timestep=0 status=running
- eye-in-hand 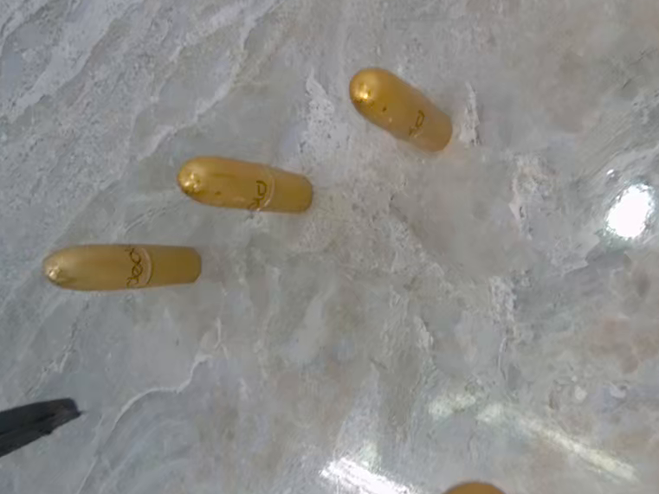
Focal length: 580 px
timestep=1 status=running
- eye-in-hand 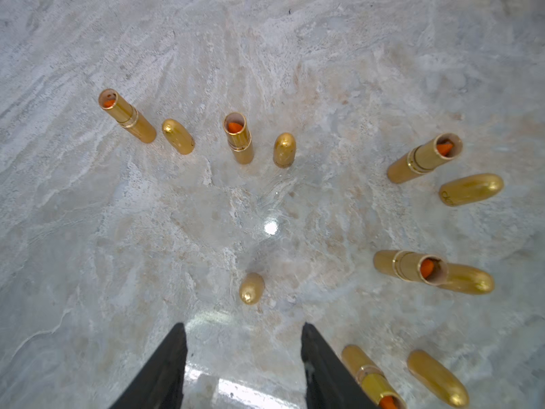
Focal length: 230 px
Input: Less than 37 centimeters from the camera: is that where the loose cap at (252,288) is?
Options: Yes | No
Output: Yes
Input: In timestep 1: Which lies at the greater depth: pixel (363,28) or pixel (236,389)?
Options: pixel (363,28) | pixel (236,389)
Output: pixel (363,28)
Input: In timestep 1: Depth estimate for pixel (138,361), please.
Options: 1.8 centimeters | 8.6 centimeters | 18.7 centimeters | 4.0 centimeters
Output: 18.7 centimeters
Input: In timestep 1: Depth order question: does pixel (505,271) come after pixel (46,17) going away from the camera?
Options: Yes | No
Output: No
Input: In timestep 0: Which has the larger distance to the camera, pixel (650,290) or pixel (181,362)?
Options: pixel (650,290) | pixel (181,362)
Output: pixel (181,362)
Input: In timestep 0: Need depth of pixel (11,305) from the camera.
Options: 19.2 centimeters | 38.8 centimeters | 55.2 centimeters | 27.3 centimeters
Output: 38.8 centimeters
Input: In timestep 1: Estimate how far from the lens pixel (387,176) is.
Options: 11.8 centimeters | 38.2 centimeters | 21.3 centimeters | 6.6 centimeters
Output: 21.3 centimeters
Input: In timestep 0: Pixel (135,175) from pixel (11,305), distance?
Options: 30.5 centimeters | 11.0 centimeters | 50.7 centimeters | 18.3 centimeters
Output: 11.0 centimeters
